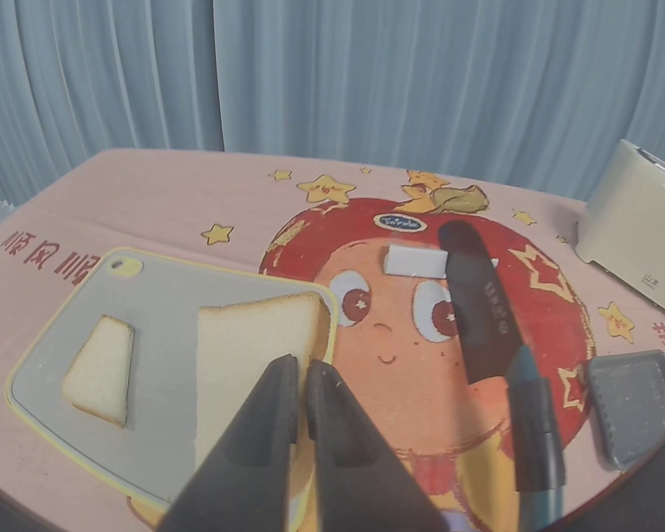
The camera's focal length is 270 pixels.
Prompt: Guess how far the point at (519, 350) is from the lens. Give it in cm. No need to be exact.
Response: 15 centimeters

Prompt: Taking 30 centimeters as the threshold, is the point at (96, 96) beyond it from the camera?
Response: yes

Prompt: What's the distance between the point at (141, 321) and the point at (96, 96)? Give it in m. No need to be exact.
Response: 1.29 meters

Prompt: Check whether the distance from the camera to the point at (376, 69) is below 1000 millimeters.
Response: yes

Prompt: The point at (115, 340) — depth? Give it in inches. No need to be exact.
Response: 7 inches

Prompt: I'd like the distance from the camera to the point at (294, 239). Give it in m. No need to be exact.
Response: 0.30 meters

